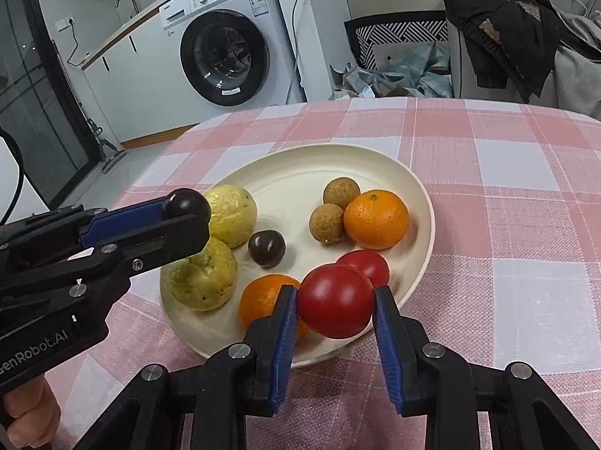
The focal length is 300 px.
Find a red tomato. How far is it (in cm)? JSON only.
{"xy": [335, 297], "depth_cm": 10.7}
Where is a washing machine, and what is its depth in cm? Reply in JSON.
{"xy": [236, 22], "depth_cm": 92.8}
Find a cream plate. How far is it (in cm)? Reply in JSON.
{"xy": [287, 183], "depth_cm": 25.8}
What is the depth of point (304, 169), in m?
0.261
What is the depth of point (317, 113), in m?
0.371
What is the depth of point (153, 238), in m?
0.108
